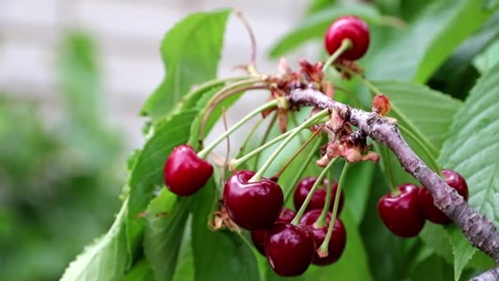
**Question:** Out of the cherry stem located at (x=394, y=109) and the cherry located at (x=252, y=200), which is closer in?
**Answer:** The cherry.

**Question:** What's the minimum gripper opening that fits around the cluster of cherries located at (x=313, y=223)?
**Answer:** 103 mm.

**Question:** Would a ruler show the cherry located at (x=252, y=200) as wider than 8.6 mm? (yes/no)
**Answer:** Yes.

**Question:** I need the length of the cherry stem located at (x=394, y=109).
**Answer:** 51 mm.

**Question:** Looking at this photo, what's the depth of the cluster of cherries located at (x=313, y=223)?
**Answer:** 459 mm.

